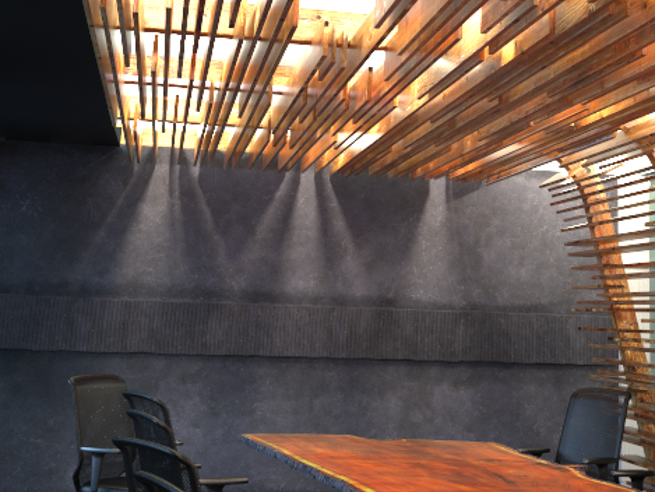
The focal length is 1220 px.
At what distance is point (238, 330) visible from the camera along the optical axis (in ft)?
37.4

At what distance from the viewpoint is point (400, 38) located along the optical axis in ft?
19.4

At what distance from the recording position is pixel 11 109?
919 centimetres

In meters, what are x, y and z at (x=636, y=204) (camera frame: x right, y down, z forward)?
(2.19, -0.27, 8.70)

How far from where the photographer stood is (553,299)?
11804mm

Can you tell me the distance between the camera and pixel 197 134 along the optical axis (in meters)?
10.5

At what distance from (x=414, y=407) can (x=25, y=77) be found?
5249mm

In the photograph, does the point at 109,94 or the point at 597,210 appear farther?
the point at 597,210

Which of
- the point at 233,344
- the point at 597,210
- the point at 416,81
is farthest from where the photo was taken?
the point at 233,344

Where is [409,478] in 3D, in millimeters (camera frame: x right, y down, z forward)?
(463, 1239, 7065)

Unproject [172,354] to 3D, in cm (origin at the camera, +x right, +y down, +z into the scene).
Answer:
(-133, 90, 1132)

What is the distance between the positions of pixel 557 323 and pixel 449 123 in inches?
161

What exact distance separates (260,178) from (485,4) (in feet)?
20.7

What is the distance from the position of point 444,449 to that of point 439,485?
73.5 inches

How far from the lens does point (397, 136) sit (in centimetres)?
890

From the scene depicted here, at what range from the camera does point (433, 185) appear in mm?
11702

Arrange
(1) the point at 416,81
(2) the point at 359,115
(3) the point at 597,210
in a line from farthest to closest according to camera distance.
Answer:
(3) the point at 597,210 > (2) the point at 359,115 > (1) the point at 416,81

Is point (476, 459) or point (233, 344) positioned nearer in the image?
point (476, 459)

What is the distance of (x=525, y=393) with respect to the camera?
11725 millimetres

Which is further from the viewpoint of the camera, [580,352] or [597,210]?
[580,352]

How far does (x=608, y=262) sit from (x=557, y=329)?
172 centimetres

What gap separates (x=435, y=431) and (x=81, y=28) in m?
6.37

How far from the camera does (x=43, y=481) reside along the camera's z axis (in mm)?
11157
